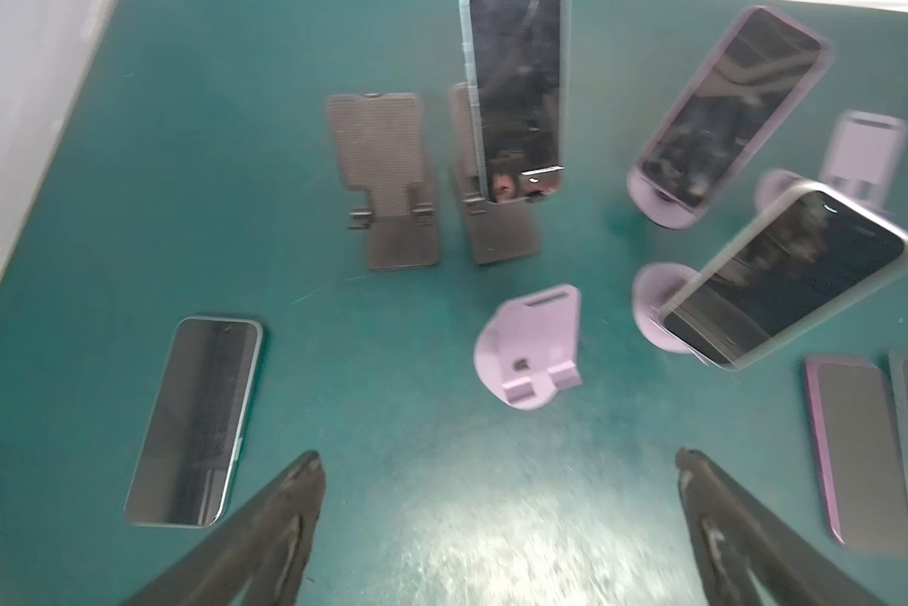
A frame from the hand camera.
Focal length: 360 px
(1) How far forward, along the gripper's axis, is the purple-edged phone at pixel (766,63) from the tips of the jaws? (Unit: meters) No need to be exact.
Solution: Roughly 0.27 m ahead of the tips.
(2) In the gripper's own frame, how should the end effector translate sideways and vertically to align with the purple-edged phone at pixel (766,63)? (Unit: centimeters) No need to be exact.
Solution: Move the gripper 22 cm right and 10 cm up.
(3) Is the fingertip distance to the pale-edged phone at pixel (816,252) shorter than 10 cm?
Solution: nope
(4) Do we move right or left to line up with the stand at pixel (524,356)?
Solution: Confirmed: right.
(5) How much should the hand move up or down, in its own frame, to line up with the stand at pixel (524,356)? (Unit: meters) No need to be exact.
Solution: The up/down offset of the stand at pixel (524,356) from the tool axis, in gripper coordinates, is 0.08 m down.
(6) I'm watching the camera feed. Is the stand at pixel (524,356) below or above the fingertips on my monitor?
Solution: The stand at pixel (524,356) appears above the fingertips in the photo.
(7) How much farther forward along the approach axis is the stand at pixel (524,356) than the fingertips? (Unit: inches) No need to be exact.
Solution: About 6 in, forward only.
